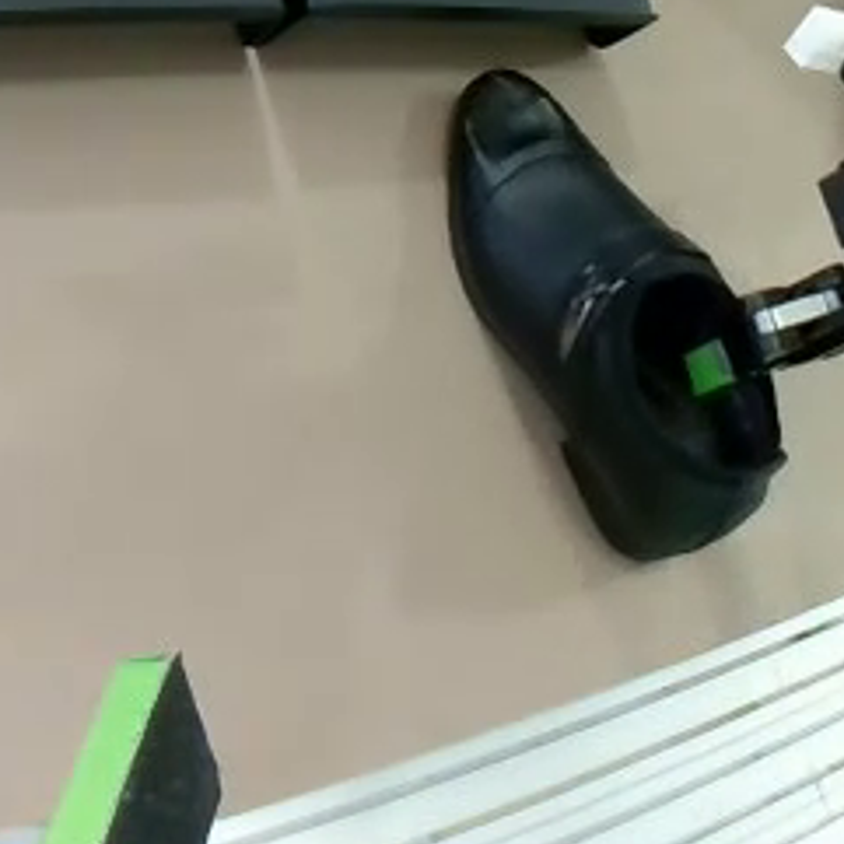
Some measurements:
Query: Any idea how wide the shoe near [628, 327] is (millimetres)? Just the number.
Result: 102
